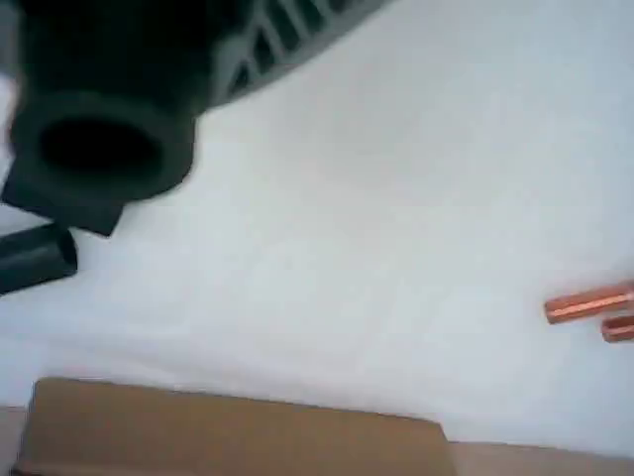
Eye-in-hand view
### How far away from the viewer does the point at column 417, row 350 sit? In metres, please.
0.261

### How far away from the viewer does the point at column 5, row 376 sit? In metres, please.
0.253

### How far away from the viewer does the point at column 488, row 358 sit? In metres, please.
0.262

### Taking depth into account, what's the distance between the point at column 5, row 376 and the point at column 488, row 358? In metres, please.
0.278

